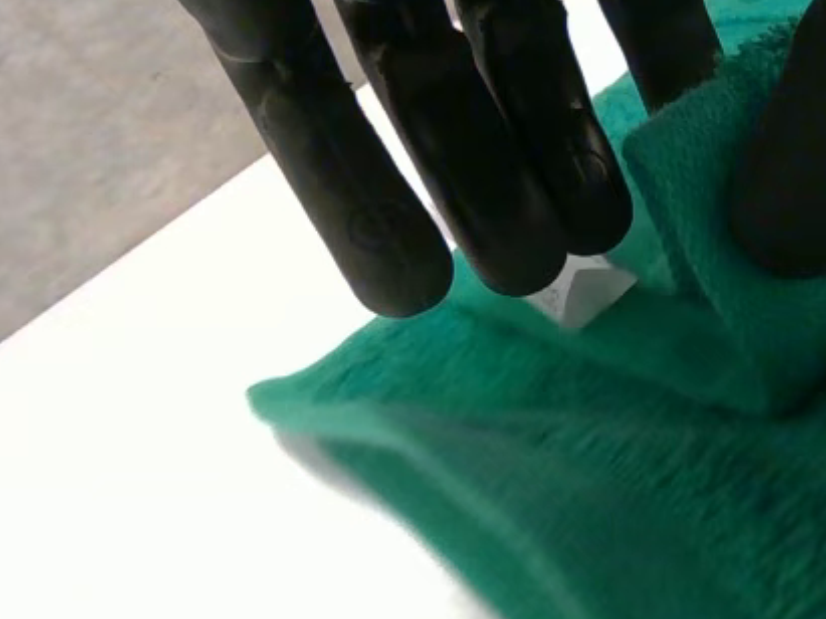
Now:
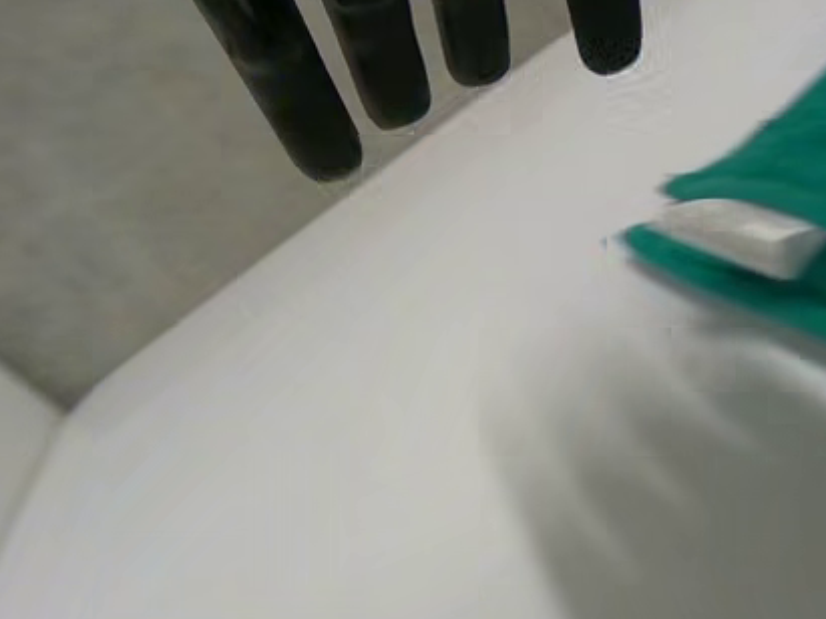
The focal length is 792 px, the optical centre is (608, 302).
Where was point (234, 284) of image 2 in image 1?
out of view
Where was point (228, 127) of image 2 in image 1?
out of view
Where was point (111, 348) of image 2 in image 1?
out of view
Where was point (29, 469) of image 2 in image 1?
out of view
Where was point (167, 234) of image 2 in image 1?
out of view
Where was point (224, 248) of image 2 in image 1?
out of view
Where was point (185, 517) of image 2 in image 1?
out of view
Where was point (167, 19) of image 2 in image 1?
out of view
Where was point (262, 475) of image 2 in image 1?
out of view
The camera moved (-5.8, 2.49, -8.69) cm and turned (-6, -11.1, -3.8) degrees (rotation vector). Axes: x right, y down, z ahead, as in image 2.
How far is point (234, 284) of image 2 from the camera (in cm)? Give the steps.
In image 1: out of view, so can't triangulate
Depth by eye ~ 69.2 cm
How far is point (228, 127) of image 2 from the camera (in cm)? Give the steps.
In image 1: out of view, so can't triangulate
Depth by eye ~ 65.8 cm
